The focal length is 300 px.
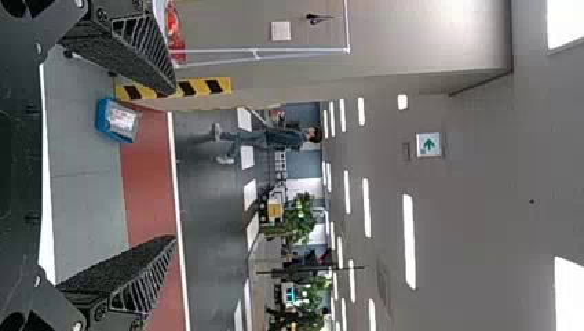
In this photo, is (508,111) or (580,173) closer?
(580,173)

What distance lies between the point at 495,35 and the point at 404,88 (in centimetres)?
69.5

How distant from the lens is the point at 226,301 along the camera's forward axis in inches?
179.78

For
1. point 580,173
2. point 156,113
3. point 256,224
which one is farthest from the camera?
point 256,224

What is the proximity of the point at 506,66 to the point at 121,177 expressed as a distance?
8.861 feet

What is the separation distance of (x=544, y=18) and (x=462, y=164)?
1.275 metres

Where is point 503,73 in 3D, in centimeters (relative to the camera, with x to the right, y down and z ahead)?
(146.3, -62.7, 204.5)

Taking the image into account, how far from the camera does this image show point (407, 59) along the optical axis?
1.972 meters

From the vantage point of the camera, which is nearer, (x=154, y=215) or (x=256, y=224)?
(x=154, y=215)

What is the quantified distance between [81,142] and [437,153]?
9.487ft

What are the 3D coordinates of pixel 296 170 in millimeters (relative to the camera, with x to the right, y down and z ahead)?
(189, 245, 12128)

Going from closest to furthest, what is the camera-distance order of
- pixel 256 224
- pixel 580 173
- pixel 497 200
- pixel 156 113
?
pixel 580 173 < pixel 497 200 < pixel 156 113 < pixel 256 224

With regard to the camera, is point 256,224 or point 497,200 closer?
point 497,200

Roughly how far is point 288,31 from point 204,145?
241.5 centimetres

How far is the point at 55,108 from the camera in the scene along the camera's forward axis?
1.504 meters

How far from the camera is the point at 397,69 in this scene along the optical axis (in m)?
1.975

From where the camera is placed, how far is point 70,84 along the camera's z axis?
1622 mm

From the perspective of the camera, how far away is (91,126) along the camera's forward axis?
1.766 metres

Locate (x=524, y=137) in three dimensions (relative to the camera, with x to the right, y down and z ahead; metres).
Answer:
(1.505, -0.176, 1.916)

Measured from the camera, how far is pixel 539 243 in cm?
185.1

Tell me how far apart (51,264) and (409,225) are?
4024 mm

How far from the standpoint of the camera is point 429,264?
3439 mm

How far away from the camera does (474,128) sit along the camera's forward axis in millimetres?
2450
